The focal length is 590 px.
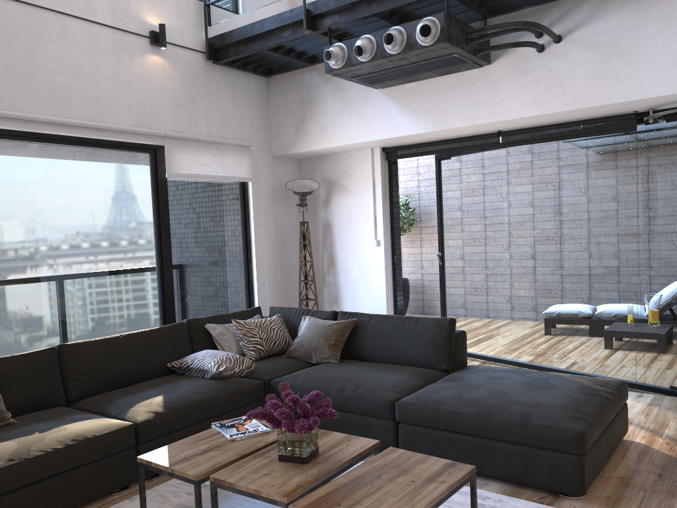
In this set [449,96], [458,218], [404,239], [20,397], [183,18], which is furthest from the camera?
[404,239]

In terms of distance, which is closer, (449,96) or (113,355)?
(113,355)

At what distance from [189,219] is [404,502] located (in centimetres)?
352

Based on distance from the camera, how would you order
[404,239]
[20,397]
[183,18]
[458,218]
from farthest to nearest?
[404,239] > [458,218] > [183,18] > [20,397]

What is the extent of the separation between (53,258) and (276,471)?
258 centimetres

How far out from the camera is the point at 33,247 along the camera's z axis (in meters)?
3.94

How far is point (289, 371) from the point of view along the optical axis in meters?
4.07

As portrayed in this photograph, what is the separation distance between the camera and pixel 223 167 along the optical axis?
517 centimetres

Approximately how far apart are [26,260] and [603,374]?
438 cm

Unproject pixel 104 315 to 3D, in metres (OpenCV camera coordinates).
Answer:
(-1.74, 0.39, 4.36)

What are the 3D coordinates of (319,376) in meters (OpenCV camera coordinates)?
(-0.12, 0.73, 3.76)

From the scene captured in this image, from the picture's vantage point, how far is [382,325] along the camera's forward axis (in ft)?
13.6

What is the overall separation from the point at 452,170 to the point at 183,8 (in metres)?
2.88

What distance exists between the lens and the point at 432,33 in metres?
3.74

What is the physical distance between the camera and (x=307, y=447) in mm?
2408

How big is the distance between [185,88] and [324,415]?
11.2 feet

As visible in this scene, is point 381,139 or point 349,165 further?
point 349,165

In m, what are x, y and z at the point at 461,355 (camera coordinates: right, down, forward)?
(0.83, 0.63, 3.97)

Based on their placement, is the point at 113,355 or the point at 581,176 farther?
the point at 581,176

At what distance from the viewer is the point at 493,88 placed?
431cm

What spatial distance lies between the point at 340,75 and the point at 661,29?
213 cm

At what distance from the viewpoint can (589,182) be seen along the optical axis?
4.70 meters

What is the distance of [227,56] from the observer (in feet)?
16.3
